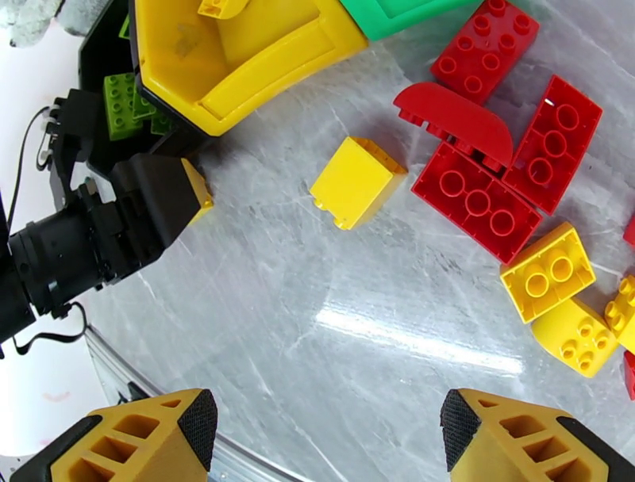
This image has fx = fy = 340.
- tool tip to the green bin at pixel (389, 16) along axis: 11.1 centimetres
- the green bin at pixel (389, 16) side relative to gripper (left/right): right
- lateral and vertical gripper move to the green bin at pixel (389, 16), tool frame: right by 2.8 centimetres and up by 12.3 centimetres
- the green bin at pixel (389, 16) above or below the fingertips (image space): above
